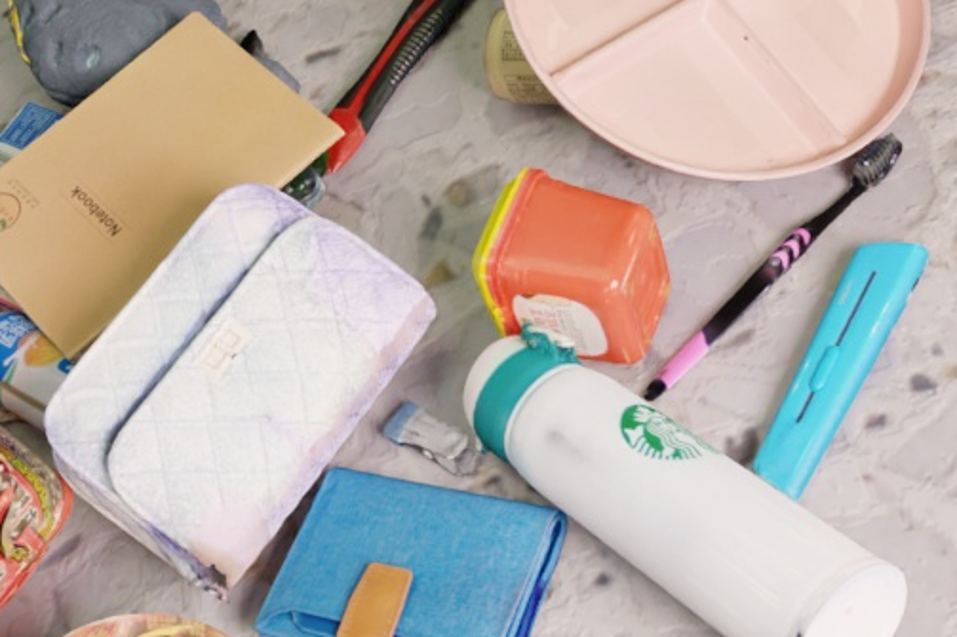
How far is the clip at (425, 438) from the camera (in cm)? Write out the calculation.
Edge pixels: (390, 415), (478, 461)
Physical size parallel to the image plane ≈ 5.2 cm
Apparent size = √((478 − 390)² + (461 − 415)²) = 99 px
Focal length ≈ 1750 px
Depth = focal length × physical size / apparent size = 1750 × 5.2 / 99 = 91.9 cm
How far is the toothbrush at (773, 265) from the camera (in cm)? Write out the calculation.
Edge pixels: (897, 137), (643, 393)
Physical size parallel to the image plane ≈ 18.2 cm
Apparent size = √((897 − 643)² + (393 − 137)²) = 361 px
Depth = focal length × physical size / apparent size = 1750 × 18.2 / 361 = 88.2 cm
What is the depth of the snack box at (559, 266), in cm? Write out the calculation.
Edge pixels: (480, 237), (667, 301)
Physical size parallel to the image plane ≈ 10.0 cm
Apparent size = √((667 − 480)² + (301 − 237)²) = 198 px
Depth = focal length × physical size / apparent size = 1750 × 10.0 / 198 = 88.4 cm
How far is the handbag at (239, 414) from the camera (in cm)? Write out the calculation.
Edge pixels: (343, 226), (118, 525)
Physical size parallel to the image plane ≈ 19.6 cm
Apparent size = √((343 − 118)² + (525 − 226)²) = 374 px
Depth = focal length × physical size / apparent size = 1750 × 19.6 / 374 = 91.7 cm
